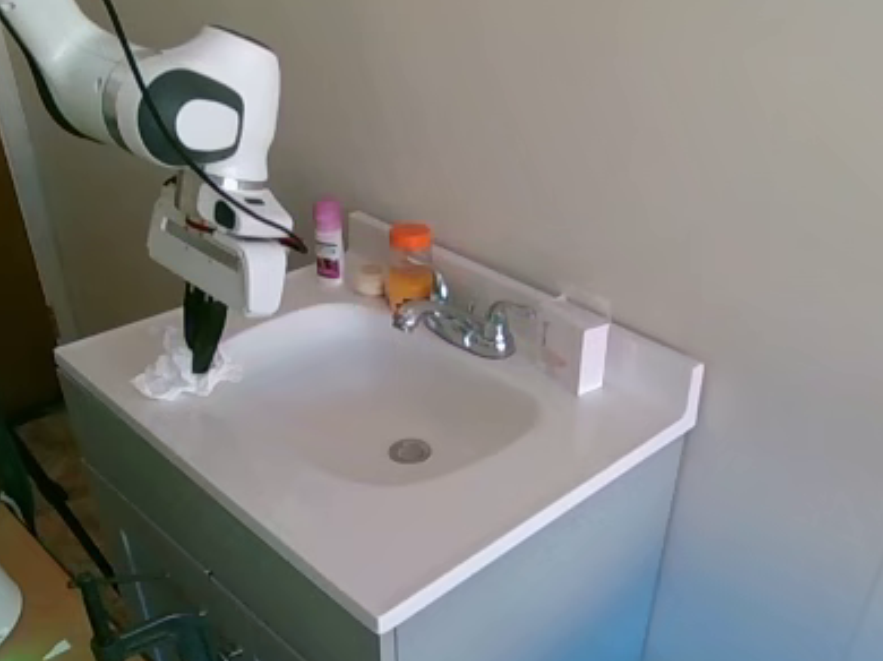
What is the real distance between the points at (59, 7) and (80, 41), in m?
0.03
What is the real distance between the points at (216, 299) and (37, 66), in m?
0.26
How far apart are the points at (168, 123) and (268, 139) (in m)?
0.13
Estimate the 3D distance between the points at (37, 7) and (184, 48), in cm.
11.9
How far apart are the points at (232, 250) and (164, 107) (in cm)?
16.0
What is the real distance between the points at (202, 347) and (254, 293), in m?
0.13
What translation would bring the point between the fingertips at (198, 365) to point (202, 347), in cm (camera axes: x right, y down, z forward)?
1.3, -1.7, -2.3
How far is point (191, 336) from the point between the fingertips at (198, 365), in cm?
3.6
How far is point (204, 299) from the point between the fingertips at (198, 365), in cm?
8.3
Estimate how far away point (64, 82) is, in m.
0.80
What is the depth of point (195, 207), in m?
0.88
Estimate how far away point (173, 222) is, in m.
0.95
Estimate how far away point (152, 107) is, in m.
0.77
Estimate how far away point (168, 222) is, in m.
0.96
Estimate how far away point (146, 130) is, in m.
0.77
